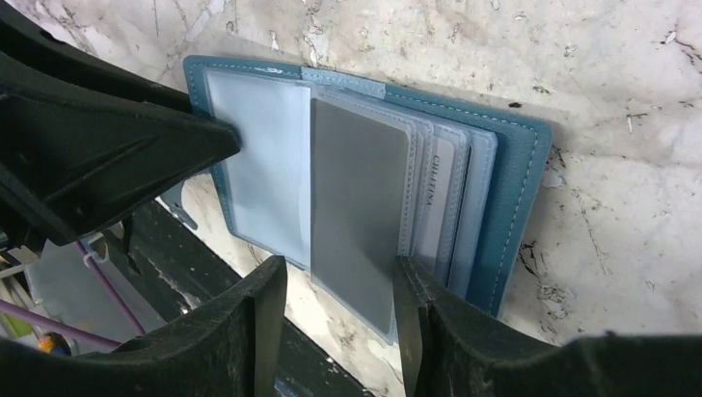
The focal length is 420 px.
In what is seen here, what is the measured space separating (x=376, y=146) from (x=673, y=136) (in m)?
0.08

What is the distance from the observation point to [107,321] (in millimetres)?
502

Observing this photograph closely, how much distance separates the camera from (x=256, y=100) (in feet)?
0.60

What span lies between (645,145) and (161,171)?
0.18 meters

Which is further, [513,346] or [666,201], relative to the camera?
[666,201]

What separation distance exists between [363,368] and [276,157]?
11.9 cm

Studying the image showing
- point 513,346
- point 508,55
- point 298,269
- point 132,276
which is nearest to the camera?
point 513,346

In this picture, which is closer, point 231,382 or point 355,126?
point 231,382

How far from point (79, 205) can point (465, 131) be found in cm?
15.9

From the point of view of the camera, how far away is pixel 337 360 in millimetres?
231

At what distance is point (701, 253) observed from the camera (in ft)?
0.35

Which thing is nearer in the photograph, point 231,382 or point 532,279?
point 231,382

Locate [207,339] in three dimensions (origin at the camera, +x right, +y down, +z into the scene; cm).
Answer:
(-2.6, 2.5, 7.5)

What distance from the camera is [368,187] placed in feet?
0.51

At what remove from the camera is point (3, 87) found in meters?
0.14

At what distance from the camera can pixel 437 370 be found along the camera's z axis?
0.08 metres

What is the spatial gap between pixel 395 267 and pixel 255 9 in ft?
0.42

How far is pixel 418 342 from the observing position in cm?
9.7

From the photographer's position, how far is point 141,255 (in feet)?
1.17

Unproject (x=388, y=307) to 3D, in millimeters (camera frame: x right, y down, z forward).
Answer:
(15, 45, 171)

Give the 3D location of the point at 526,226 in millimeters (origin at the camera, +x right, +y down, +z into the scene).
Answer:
(55, 9, 130)

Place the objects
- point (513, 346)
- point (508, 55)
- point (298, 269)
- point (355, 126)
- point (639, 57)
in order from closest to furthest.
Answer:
point (513, 346) → point (639, 57) → point (508, 55) → point (355, 126) → point (298, 269)

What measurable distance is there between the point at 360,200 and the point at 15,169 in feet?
0.41
